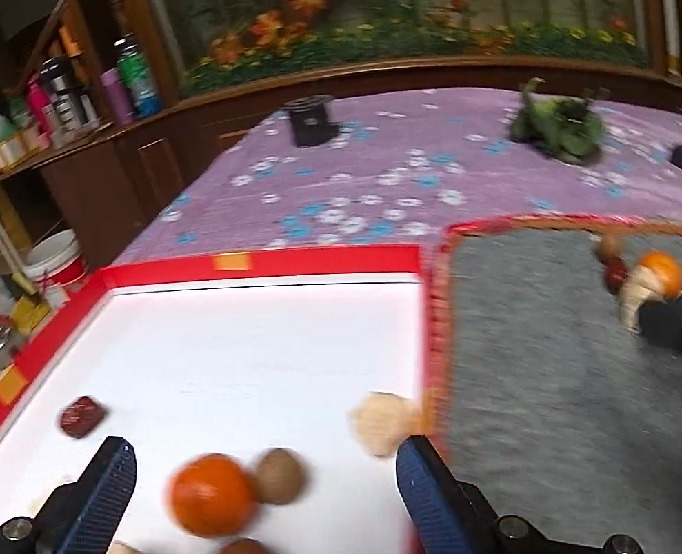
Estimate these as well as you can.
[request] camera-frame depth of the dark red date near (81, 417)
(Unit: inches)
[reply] 7.5 inches.
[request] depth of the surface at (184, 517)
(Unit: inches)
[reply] 5.3 inches.
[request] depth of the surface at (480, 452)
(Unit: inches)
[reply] 6.7 inches.
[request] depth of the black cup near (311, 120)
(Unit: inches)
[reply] 21.6 inches.
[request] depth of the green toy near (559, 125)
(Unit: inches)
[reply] 16.7 inches.
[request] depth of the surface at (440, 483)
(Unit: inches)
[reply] 3.4 inches.
